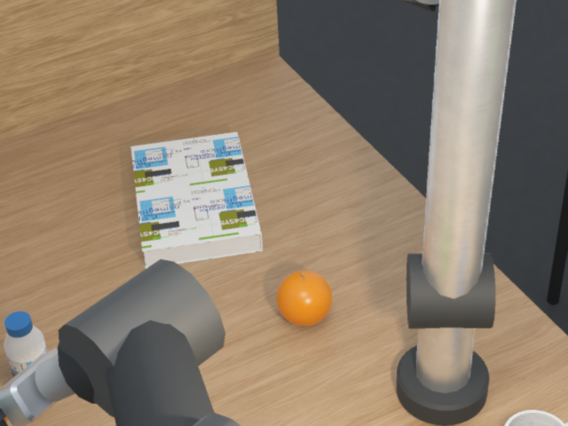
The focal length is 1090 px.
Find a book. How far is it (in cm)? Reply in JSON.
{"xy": [194, 200], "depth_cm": 153.5}
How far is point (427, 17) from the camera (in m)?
3.493
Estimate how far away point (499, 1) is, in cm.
88.2
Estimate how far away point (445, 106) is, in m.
0.972
